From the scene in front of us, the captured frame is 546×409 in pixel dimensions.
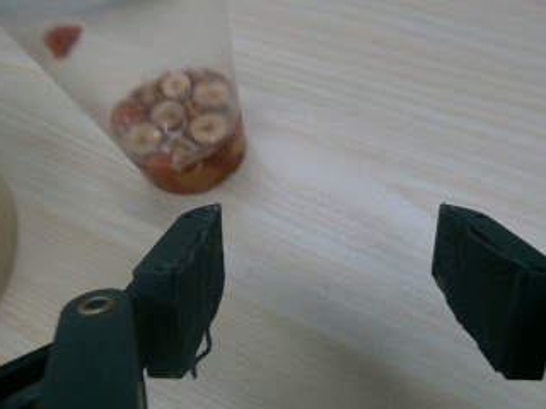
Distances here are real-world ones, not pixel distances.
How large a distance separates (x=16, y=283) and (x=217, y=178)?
89 mm

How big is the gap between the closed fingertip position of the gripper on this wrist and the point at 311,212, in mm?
44

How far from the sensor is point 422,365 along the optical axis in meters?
0.124

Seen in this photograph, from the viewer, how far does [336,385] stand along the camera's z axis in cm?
12.4

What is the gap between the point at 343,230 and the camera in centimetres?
15.0

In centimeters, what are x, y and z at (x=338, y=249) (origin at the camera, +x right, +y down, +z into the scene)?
(2.6, 1.8, 14.7)

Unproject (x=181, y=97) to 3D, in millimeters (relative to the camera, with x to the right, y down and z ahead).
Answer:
(-38, -45, 159)

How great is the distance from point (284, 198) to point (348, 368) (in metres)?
0.071

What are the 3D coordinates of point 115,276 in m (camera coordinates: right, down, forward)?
(-0.062, 0.028, 0.149)

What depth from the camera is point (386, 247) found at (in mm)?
145

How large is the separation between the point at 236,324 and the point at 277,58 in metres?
0.139

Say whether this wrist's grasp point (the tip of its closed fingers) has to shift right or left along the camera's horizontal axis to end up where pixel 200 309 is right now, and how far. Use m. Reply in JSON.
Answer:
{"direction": "left", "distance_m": 0.032}

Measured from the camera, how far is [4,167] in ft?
0.588

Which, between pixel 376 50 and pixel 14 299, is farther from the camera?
pixel 376 50

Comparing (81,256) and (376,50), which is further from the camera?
(376,50)

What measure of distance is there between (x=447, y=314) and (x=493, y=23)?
172 mm

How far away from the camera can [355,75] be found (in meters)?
0.190

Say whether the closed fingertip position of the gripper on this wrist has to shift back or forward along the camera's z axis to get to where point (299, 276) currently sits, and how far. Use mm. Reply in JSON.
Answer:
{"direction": "forward", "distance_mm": 31}

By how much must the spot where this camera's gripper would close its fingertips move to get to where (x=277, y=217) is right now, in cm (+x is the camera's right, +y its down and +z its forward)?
(-1.4, -0.1, 4.4)

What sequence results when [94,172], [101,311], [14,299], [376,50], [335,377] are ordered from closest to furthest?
[101,311], [335,377], [14,299], [94,172], [376,50]

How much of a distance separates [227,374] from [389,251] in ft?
0.247

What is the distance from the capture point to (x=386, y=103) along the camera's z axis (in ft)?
0.591

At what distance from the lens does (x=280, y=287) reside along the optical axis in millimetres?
142

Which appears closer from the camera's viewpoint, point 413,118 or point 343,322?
point 343,322

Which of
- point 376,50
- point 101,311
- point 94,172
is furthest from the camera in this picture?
point 376,50

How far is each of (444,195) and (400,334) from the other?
0.206ft

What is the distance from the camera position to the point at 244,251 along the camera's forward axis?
5.89 inches
